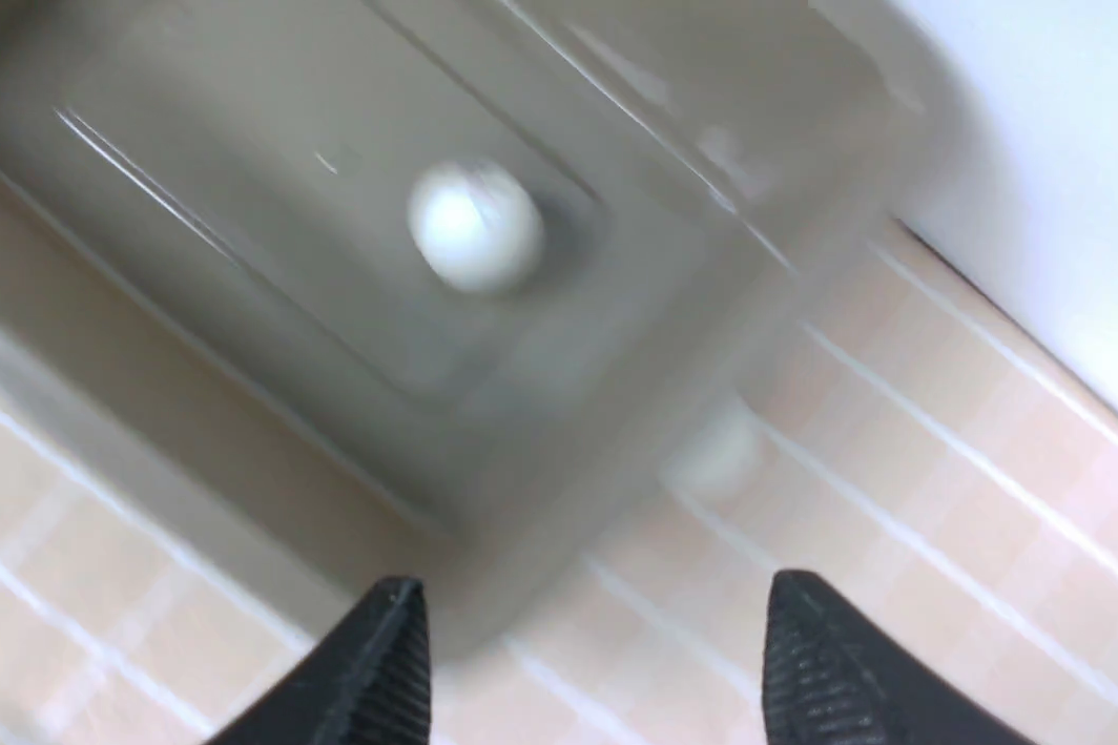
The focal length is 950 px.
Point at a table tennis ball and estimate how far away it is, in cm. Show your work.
Location: (475, 222)
Edge pixels: (410, 228), (542, 228)
Size in pixels = 542 - 410 = 132 px
Physical size ≈ 4.4 cm
Depth = focal length * physical size / size in pixels = 950 * 4.4 / 132 = 31.7 cm
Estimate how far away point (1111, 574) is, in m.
0.349
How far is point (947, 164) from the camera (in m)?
0.317
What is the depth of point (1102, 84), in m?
0.247
